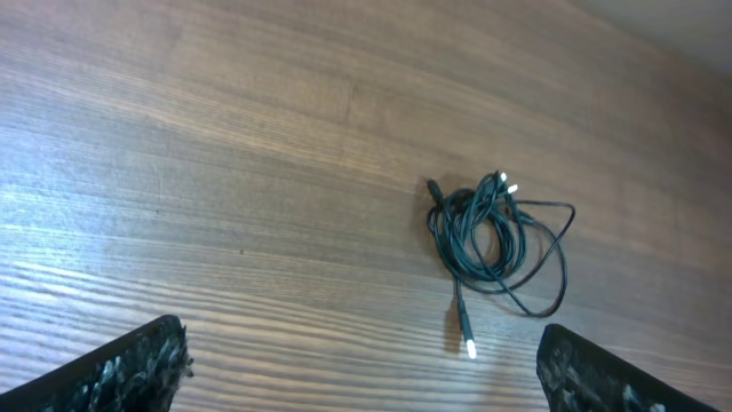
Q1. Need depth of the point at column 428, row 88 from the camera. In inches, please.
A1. 16.1 in

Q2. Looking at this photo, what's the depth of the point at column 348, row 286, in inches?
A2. 12.3 in

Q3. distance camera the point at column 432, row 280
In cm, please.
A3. 34.2 cm

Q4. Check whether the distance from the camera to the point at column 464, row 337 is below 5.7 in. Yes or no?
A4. no

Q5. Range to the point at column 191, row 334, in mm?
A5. 262 mm

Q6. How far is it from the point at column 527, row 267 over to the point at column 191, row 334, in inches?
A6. 12.6 in

